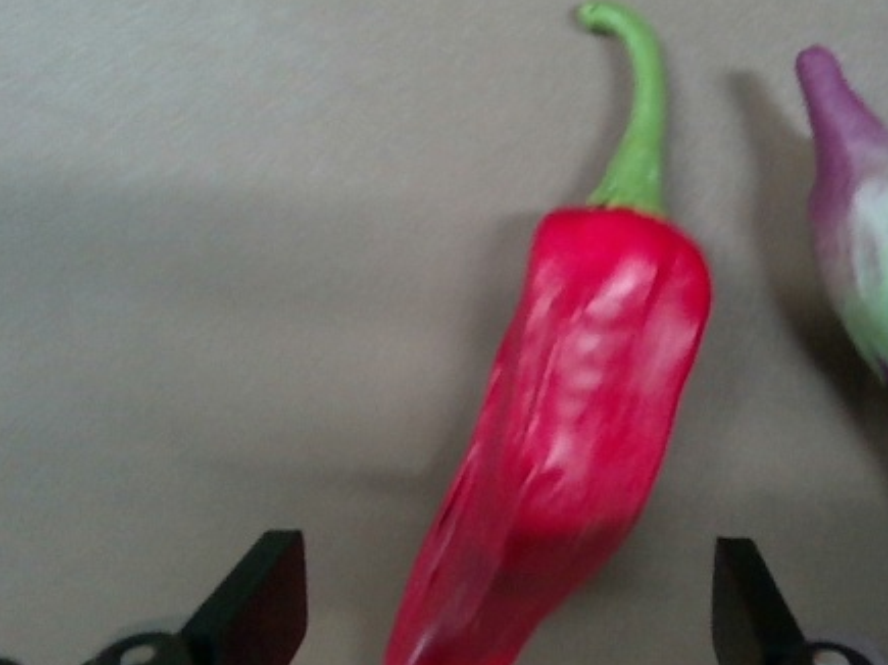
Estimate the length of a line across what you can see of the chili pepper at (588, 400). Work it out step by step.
Physical size ≈ 4.1 cm
Opposite edges: (490, 371), (672, 426)
Size in pixels = √((672 - 490)² + (426 - 371)²) = 190 px
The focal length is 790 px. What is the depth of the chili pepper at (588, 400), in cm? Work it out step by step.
Depth = focal length · physical size / size in pixels = 790 · 4.1 / 190 = 17.0 cm
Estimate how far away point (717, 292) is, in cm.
18.9
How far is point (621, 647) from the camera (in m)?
0.201
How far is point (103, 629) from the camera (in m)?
0.199
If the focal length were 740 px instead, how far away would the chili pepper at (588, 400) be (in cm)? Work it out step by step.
Depth = focal length · physical size / size in pixels = 740 · 4.1 / 190 = 16.0 cm
